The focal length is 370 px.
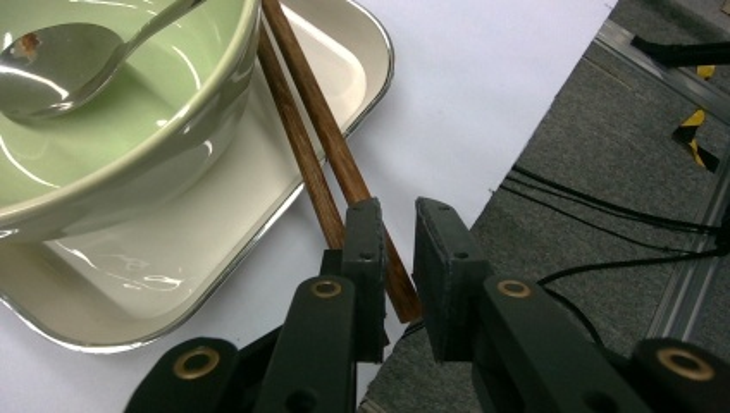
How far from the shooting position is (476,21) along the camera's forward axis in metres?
0.174

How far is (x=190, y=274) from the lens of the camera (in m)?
0.125

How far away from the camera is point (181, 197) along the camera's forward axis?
132 mm

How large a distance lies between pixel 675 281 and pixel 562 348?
1.041 meters

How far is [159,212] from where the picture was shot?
12.9 cm

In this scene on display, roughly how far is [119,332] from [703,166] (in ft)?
4.078

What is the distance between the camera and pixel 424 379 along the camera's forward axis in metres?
0.729

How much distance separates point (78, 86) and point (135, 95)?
0.059 feet

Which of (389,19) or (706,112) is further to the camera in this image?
(706,112)

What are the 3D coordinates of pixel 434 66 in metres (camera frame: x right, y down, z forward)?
(0.031, -0.062, 0.164)

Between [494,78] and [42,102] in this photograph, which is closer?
[42,102]

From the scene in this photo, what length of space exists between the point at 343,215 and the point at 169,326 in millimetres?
66

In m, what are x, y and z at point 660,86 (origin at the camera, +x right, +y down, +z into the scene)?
(0.790, -0.320, 0.984)

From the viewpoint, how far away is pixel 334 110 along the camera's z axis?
0.150m

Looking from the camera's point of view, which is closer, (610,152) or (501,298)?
(501,298)

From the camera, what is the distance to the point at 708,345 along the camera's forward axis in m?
0.800

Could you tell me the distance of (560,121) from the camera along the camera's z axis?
3.010 ft

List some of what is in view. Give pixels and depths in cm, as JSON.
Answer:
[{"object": "chopsticks", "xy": [312, 171], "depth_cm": 11.1}]
